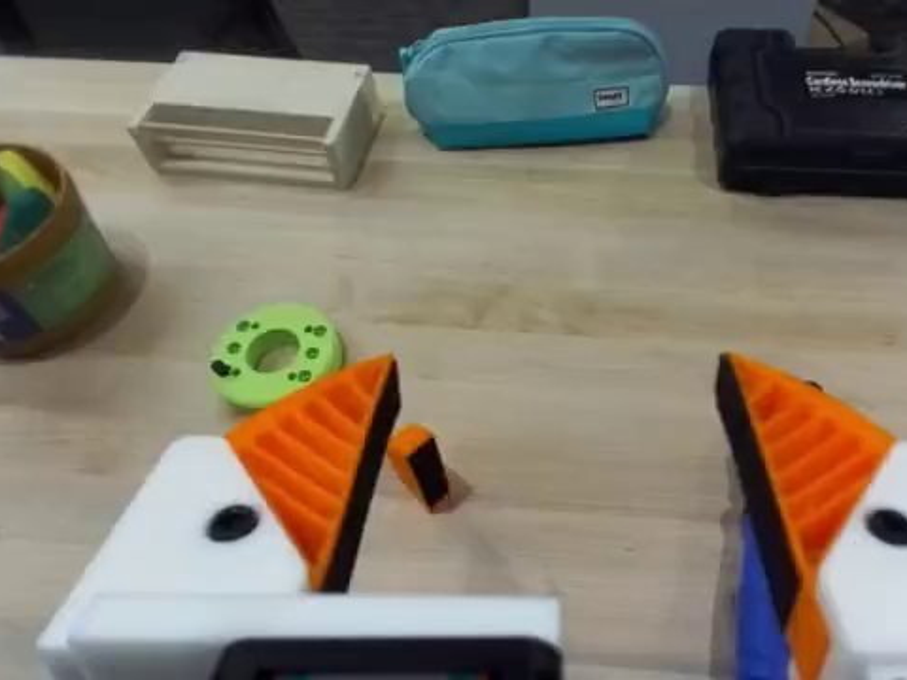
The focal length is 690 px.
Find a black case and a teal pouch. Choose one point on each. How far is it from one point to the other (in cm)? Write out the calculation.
Black case: at (855, 106), depth ≈ 57.1 cm
Teal pouch: at (535, 80), depth ≈ 60.3 cm
Offset in the image plane ≈ 26.7 cm
Depth offset = 60.3 - 57.1 = 3.2 cm
Distance = √(offset in the image plane² + depth offset²) = √(26.7² + 3.2²) = 26.9 cm
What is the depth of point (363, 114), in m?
0.625
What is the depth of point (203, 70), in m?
0.628
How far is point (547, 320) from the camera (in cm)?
52.8
